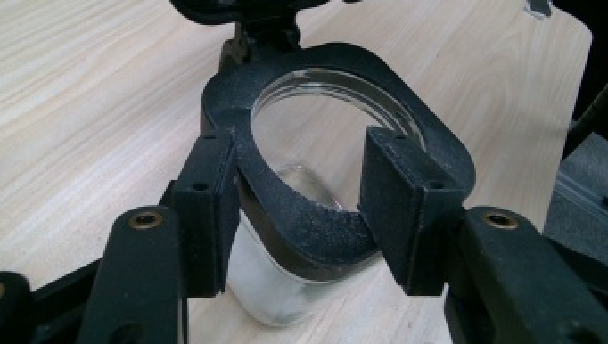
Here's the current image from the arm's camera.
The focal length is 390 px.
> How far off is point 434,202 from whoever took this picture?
The depth of point 434,202 is 8 cm.
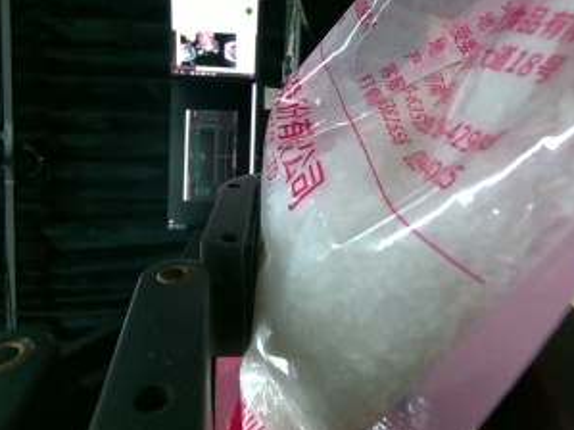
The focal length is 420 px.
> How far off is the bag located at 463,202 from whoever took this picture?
The depth of the bag located at 463,202 is 6 cm.
